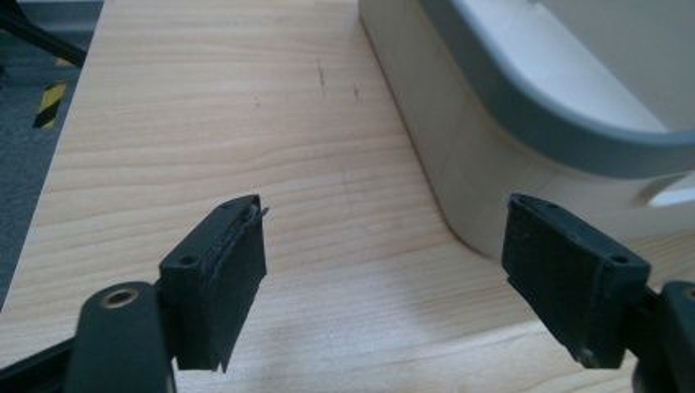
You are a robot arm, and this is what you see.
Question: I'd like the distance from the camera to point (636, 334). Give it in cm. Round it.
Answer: Depth: 7 cm.

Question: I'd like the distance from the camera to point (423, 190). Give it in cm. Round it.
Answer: Depth: 19 cm.

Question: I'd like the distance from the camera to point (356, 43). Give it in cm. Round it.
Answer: Depth: 27 cm.

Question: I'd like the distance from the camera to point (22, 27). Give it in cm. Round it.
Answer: Depth: 98 cm.

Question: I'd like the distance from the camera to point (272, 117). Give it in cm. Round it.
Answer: Depth: 21 cm.

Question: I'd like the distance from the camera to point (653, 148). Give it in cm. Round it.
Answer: Depth: 9 cm.

